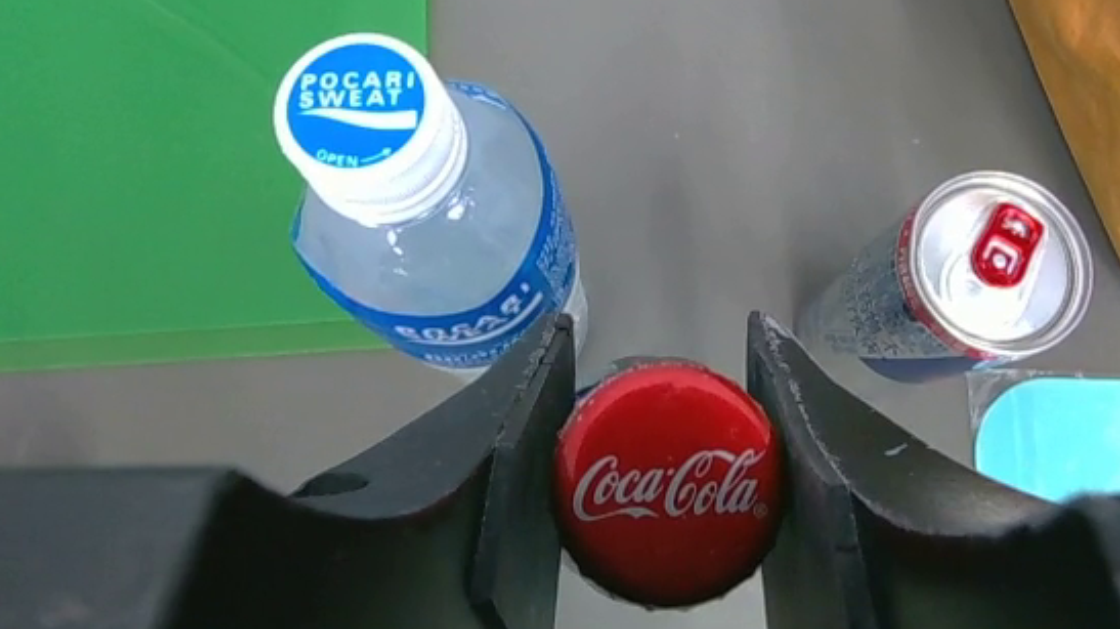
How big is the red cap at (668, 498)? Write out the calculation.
True size ≈ 2.7 cm
Endpoints: (668, 361), (668, 605)
Size in the image = 605 − 361 = 244 px
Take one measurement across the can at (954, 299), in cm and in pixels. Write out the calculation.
True size ≈ 4.7 cm
Endpoints: (893, 226), (1005, 361)
Size in the image = √((1005 − 893)² + (361 − 226)²) = 175 px
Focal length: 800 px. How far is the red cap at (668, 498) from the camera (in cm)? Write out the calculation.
Depth = focal length × true size ÷ size in the image = 800 × 2.7 ÷ 244 = 8.9 cm
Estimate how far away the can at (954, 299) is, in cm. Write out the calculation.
Depth = focal length × true size ÷ size in the image = 800 × 4.7 ÷ 175 = 21.5 cm
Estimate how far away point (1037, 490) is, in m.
0.329
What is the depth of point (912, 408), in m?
0.336
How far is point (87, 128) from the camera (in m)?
0.348
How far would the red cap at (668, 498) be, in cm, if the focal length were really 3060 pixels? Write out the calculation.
Depth = focal length × true size ÷ size in the image = 3060 × 2.7 ÷ 244 = 33.9 cm
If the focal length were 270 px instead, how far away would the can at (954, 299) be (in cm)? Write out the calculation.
Depth = focal length × true size ÷ size in the image = 270 × 4.7 ÷ 175 = 7.3 cm
